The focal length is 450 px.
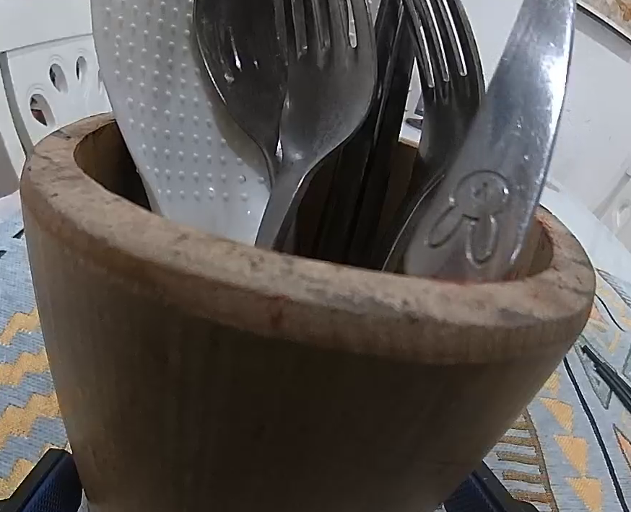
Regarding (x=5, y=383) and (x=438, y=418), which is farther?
(x=5, y=383)

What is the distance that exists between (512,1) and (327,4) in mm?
986

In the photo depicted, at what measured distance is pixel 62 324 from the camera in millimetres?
47

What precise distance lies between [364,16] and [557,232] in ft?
0.17

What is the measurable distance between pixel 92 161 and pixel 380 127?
0.06 meters

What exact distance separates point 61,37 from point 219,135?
0.52 meters

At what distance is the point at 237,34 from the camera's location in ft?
0.25

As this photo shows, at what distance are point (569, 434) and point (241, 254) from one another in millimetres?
236

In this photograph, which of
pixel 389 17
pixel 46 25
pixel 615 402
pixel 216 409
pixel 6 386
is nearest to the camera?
pixel 216 409

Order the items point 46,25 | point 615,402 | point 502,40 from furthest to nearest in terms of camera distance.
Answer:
point 502,40, point 46,25, point 615,402

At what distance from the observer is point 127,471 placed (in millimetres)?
53

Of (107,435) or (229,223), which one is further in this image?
(229,223)

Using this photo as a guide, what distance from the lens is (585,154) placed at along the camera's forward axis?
950mm

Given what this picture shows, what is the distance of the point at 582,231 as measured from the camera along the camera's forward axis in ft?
1.98

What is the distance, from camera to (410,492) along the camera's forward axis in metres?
0.05

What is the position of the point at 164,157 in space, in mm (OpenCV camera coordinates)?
(-26, -18, 75)

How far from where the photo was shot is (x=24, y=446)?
0.396 ft

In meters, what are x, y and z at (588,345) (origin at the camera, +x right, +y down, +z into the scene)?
(0.206, 0.057, 0.284)

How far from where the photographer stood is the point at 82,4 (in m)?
0.47

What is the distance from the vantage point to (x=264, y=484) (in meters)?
0.05

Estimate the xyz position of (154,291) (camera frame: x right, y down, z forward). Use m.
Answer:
(-0.013, 0.003, 0.036)

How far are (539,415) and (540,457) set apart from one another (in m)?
0.03

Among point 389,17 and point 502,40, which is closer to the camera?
point 389,17
